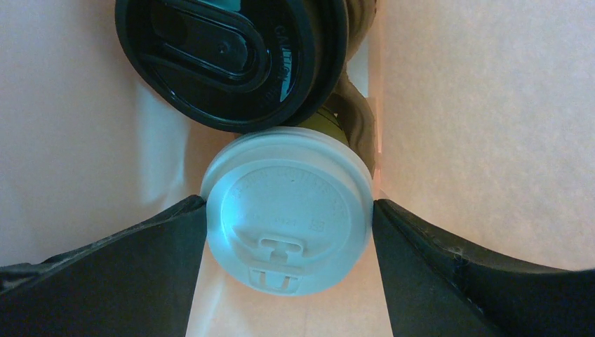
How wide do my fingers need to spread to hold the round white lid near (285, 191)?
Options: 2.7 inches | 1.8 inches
2.7 inches
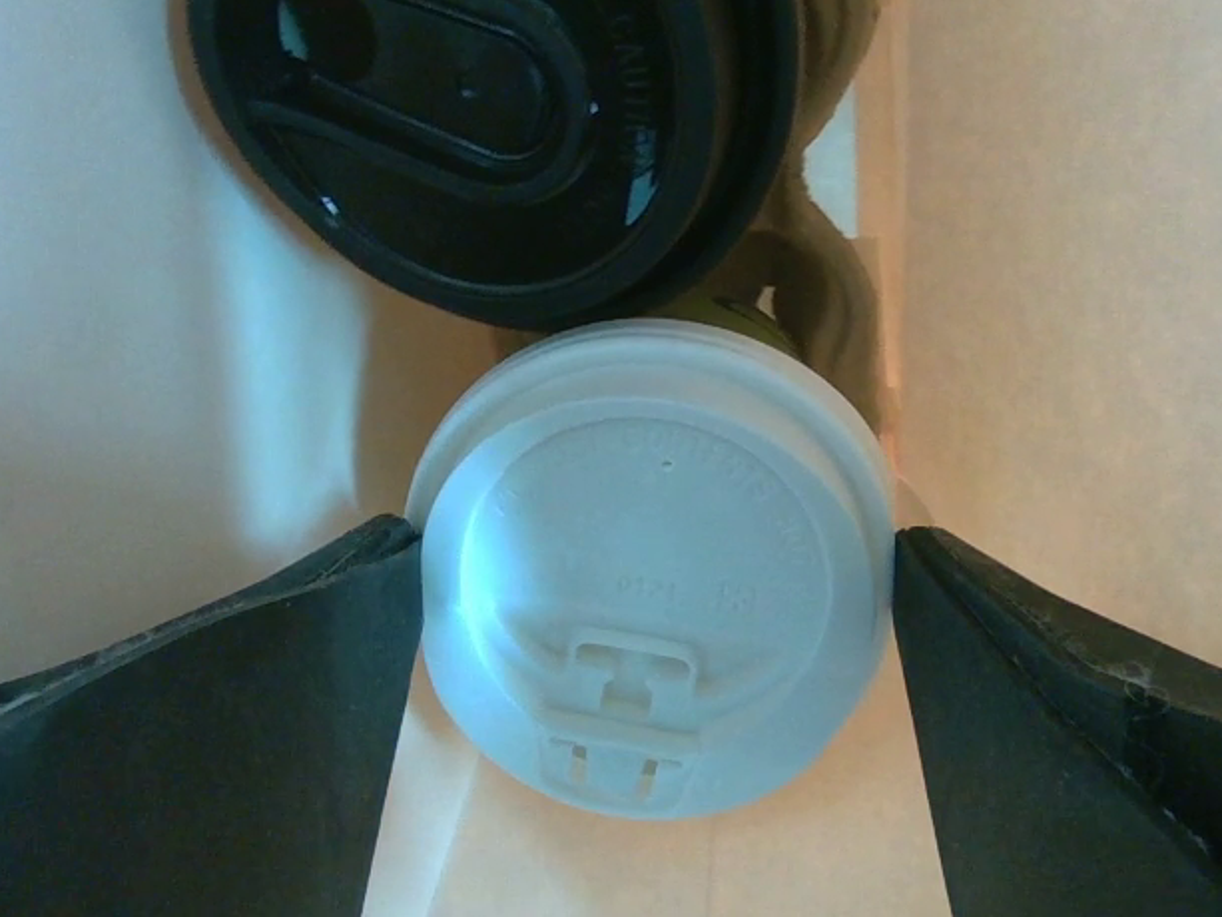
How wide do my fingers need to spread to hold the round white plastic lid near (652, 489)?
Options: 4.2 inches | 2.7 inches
2.7 inches
